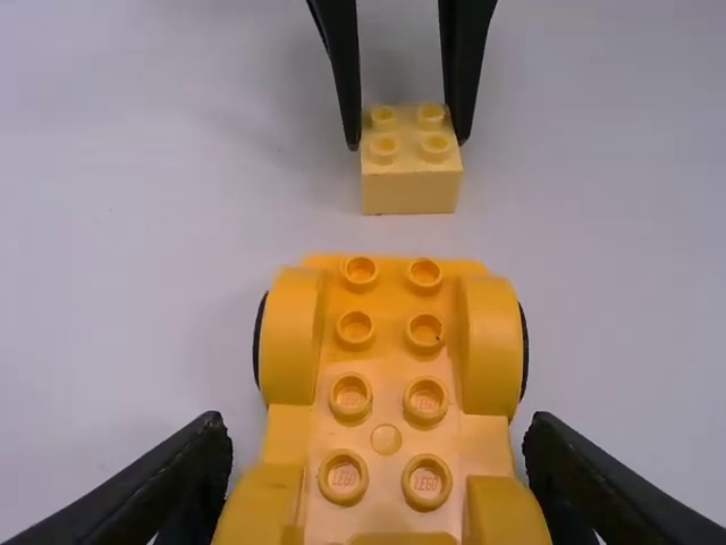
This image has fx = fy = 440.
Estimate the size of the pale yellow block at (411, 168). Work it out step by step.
Actual size ~ 3.7 cm
Endpoints: (410, 106), (412, 213)
Apparent size = sqrt((412 - 410)**2 + (213 - 106)**2) = 107 px
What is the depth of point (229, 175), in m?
0.166
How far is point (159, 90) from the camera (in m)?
0.199
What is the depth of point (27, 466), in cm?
10.8
